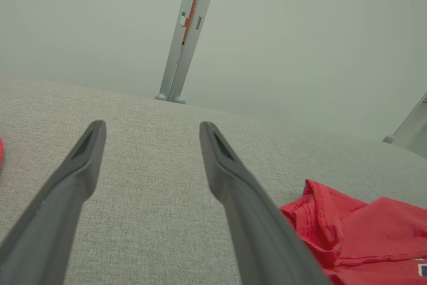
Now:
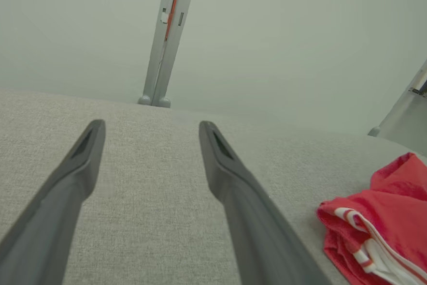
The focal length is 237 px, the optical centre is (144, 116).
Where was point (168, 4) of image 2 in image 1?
[188, 9]
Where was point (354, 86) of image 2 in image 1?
[367, 94]
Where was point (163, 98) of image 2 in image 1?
[178, 98]
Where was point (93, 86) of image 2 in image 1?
[114, 83]
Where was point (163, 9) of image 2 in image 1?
[183, 13]
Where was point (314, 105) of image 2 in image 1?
[326, 110]
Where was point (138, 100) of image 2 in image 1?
[156, 97]
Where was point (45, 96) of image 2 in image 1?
[75, 87]
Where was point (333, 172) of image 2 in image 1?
[336, 167]
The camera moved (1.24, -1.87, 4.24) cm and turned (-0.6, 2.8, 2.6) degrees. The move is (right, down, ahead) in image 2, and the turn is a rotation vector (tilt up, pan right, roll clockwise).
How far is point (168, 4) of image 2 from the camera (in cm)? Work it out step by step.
Match in image 1: (188, 9)
Lens distortion: small
With the camera's turn undone = (188, 9) rotated by (0.6, -2.8, -2.6) degrees = (171, 5)
Shift in x = 171 - 168 = 3 px, too small to triangulate
Depth: about 62.3 cm
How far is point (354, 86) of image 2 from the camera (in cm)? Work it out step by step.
Match in image 1: (367, 94)
Lens distortion: too large to triangulate
Depth: about 83.3 cm
